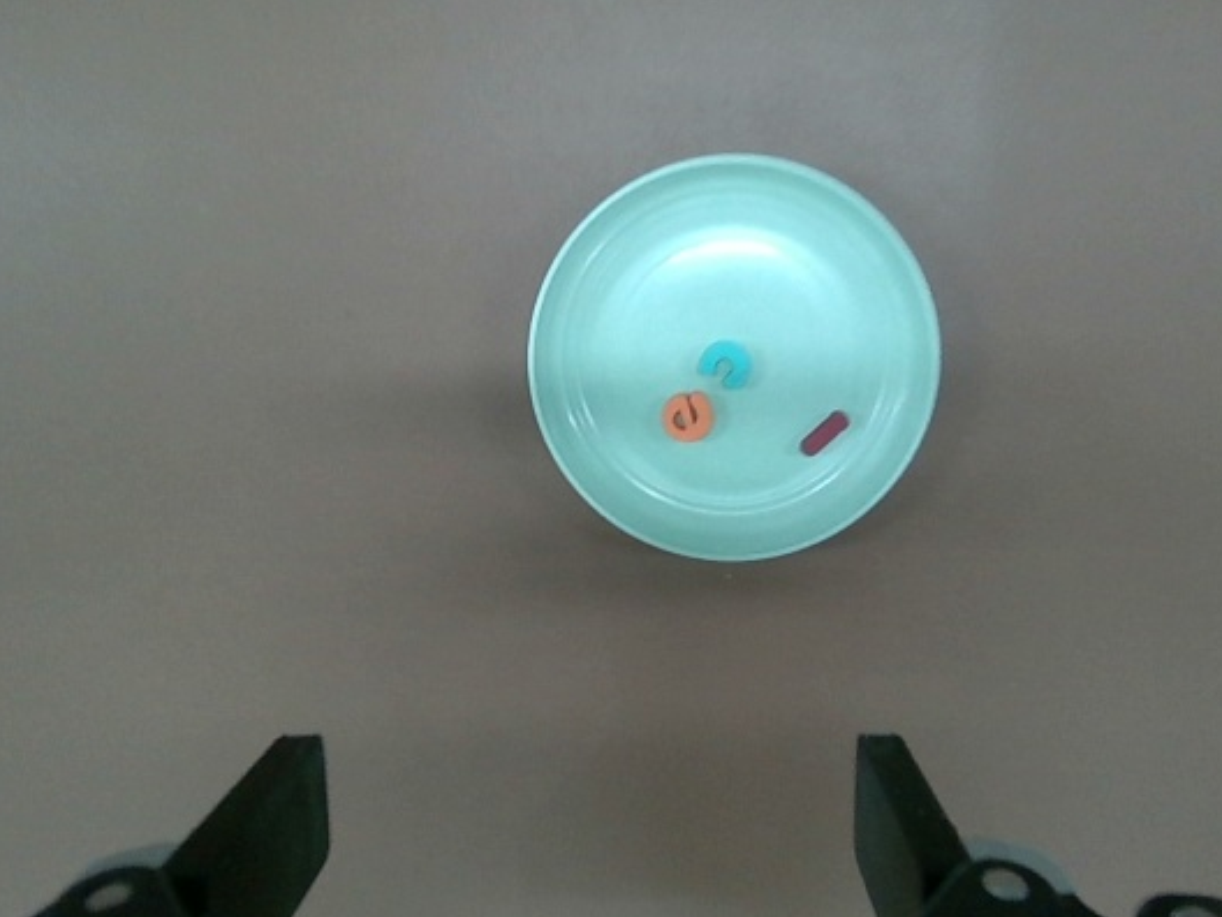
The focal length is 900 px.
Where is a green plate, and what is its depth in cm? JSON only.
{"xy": [739, 290], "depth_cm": 44.4}
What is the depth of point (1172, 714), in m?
0.48
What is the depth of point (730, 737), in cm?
49.9
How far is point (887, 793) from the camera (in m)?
0.13
